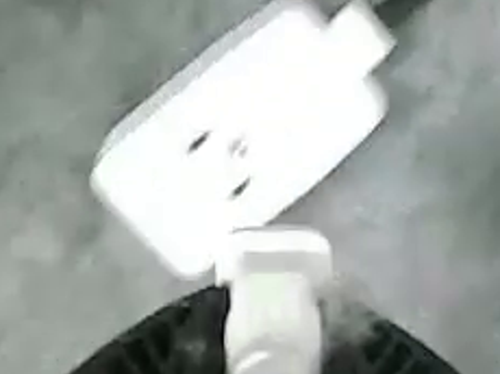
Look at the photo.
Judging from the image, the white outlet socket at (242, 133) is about 3 inches long.
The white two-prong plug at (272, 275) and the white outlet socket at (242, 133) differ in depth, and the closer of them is the white two-prong plug.
